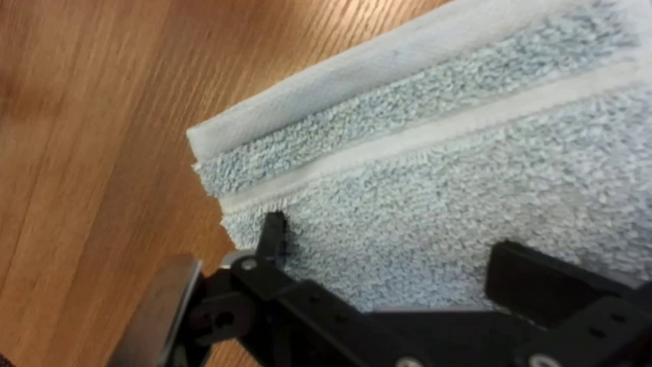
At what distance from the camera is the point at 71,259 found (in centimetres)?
20.9

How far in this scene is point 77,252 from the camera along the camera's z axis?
0.207 m

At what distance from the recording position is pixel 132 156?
184mm

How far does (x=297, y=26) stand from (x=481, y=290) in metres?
0.124

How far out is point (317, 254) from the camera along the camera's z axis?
15.7 centimetres

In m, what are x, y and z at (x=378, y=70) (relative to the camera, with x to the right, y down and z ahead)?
(0.018, -0.042, 0.135)

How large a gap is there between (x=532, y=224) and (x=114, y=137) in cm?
18.9

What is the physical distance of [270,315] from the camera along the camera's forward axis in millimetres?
94

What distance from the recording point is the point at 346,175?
0.144 meters

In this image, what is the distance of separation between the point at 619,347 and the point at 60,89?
0.792 ft

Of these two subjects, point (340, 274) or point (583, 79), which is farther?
point (340, 274)

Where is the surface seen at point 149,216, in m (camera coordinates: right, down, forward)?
(-0.089, 0.016, 0.187)

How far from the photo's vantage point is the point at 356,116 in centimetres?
14.2

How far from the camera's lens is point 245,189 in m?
0.164

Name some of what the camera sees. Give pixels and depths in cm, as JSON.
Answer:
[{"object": "terry towel", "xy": [438, 193], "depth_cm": 13.4}]

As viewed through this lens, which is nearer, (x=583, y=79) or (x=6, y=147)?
(x=583, y=79)

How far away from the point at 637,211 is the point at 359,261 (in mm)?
94

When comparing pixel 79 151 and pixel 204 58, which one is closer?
pixel 204 58
